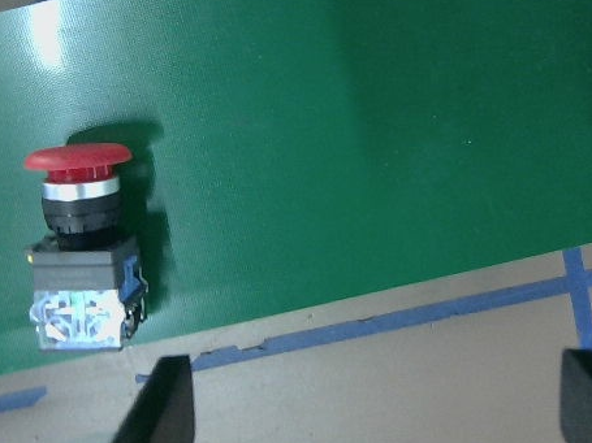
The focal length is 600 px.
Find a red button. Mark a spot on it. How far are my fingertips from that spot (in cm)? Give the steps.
Where the fingertips would meet: pixel (372, 365), depth: about 16.0 cm
Red button: pixel (72, 163), depth: about 23.4 cm
Forward = object depth - fingertip depth = 23.4 - 16.0 = 7.4 cm
Right of the fingertips: about -11.1 cm
Down from the fingertips: about -5.2 cm
Distance = sqrt(forward^2 + right^2 + down^2) = sqrt(7.4^2 + (-11.1)^2 + (-5.2)^2) = 14.3 cm
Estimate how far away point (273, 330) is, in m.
0.337
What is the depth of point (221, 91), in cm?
25.0
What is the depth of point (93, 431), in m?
0.346
